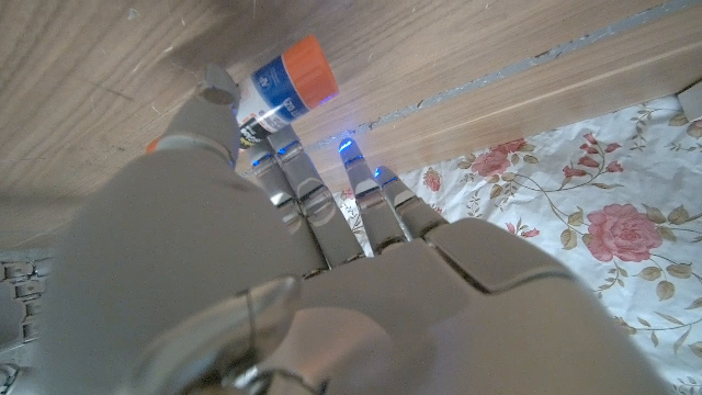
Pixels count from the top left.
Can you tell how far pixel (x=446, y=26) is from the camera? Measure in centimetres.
about 17.4 cm
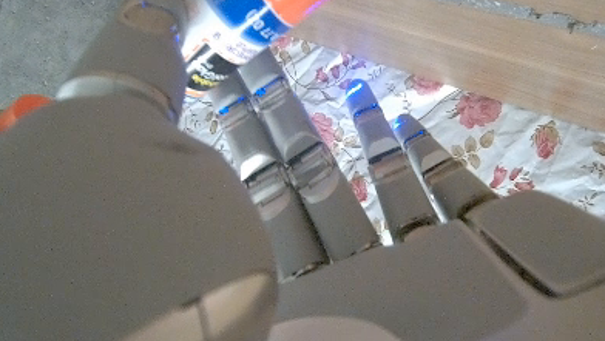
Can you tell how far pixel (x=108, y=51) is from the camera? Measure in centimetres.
about 8.7 cm
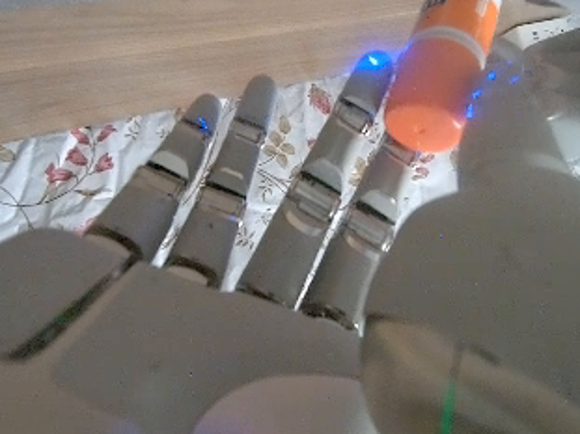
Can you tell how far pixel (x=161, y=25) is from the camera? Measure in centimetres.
about 33.5 cm
